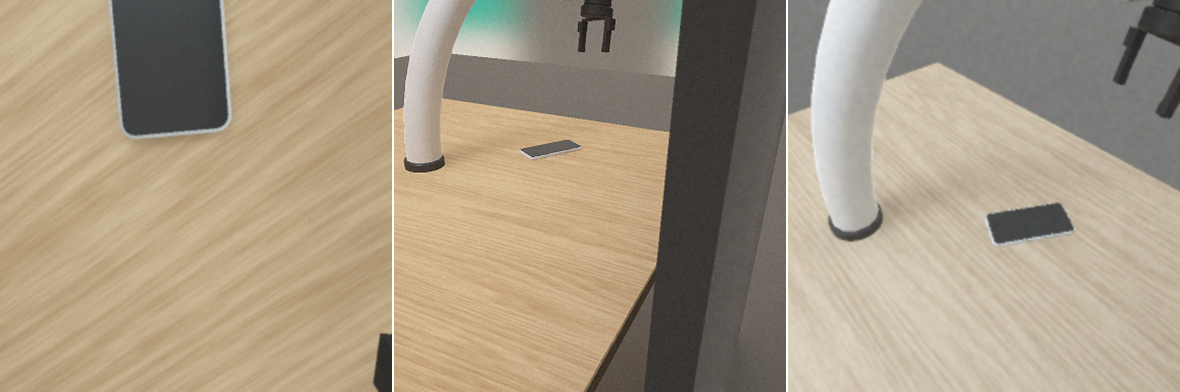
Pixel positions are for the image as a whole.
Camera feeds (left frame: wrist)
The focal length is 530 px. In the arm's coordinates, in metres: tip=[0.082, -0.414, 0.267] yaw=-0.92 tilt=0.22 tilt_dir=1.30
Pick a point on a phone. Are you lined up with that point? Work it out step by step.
Phone: at (170, 66)
Spot straight below the gripper: (199, 218)
Error right in the picture ≈ -0.020 m
Error up in the picture ≈ 0.099 m
Picture right, in the arm's axes = (cos(yaw), sin(yaw)) = (cos(-0.92), sin(-0.92)) = (0.606, -0.796)
Picture up, in the arm's axes = (-sin(yaw), cos(yaw)) = (0.796, 0.606)
Move = error right × picture right + error up × picture up = -0.020 × (0.606, -0.796) + 0.099 × (0.796, 0.606) = (0.067, 0.076) m
Target = tip + move = (0.082, -0.414) + (0.067, 0.076) = (0.149, -0.338) m
Length of the move = √(0.067² + 0.076²) = 0.101 m
Lined up (within 0.02 m)? 0.101 ≥ 0.02, so no
